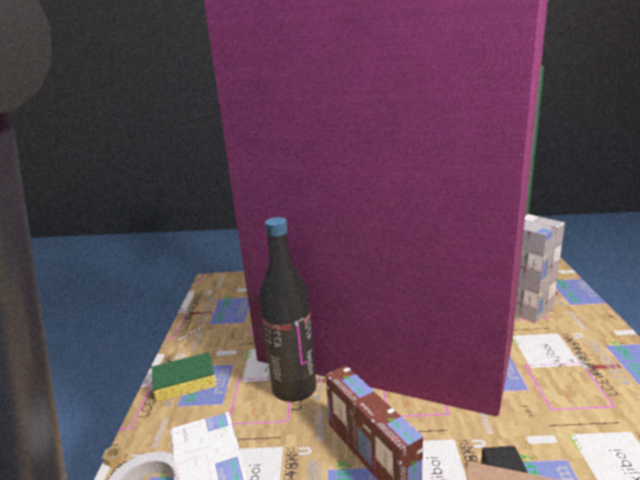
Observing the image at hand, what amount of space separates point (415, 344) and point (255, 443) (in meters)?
0.279

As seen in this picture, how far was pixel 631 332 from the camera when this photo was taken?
93.0cm

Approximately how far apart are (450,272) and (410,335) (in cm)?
12.6

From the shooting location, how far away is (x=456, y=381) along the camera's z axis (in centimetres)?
76.4

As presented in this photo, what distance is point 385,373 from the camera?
32.07 inches

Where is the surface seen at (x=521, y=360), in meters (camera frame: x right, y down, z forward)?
(0.349, 0.209, 0.879)

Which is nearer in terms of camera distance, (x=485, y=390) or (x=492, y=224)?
(x=492, y=224)

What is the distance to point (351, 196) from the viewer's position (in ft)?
2.349

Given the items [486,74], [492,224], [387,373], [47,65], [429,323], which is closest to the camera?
[47,65]

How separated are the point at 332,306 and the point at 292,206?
174 millimetres

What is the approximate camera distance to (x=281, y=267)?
0.747 meters

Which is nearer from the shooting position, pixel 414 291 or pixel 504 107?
pixel 504 107

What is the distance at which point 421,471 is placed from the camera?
63.0 centimetres

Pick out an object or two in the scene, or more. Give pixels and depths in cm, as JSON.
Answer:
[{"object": "nut", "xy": [116, 454], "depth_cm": 73.9}, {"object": "box", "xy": [375, 434], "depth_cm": 63.7}, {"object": "bottle", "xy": [287, 320], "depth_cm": 75.9}]

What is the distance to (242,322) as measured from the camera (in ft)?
3.467

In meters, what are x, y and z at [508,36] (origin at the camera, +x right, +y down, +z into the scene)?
(0.206, -0.223, 0.561)

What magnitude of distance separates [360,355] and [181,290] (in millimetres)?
2037

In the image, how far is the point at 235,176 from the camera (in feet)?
2.578
